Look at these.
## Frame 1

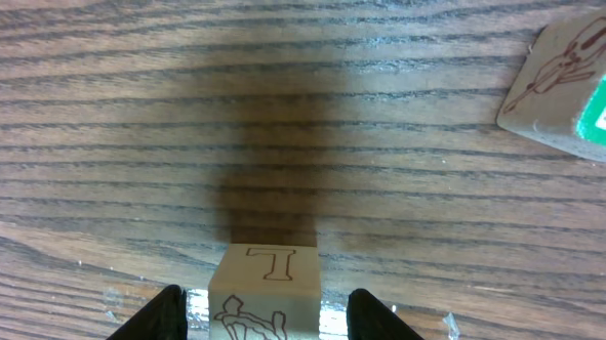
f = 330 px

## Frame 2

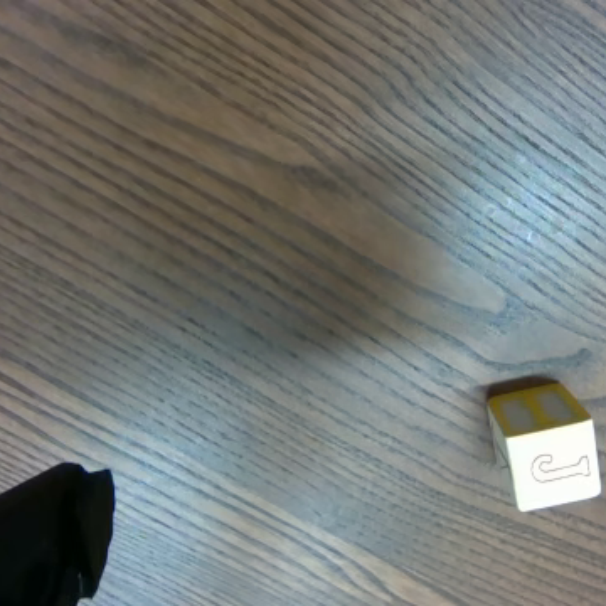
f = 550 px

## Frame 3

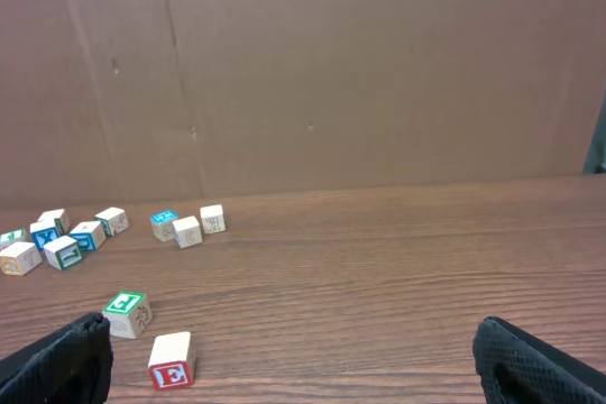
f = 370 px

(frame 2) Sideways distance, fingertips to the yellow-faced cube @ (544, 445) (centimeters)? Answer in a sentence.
Centering the tool tip on the yellow-faced cube @ (544, 445) calls for a sideways translation of 6.1 cm to the right.
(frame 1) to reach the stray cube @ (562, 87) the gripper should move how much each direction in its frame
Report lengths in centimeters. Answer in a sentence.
The hand-frame displacement from the fingertips to the stray cube @ (562, 87) is 6.7 cm to the right, 6.0 cm up and 0.7 cm forward.
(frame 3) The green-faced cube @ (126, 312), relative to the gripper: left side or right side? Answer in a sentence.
Relative to the end effector, the green-faced cube @ (126, 312) falls on the left.
